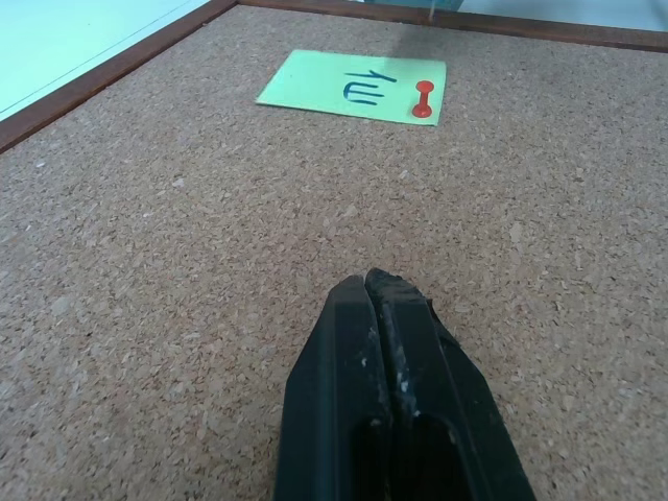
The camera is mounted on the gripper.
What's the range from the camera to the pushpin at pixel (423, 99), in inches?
6.2 in.

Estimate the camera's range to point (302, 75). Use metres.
0.187 m.

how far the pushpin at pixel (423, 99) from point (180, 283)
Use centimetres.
11.2 cm.

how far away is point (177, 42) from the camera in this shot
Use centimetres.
22.4 cm.

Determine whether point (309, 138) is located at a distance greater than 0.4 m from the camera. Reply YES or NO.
NO.

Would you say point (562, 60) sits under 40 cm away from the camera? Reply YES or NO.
YES.

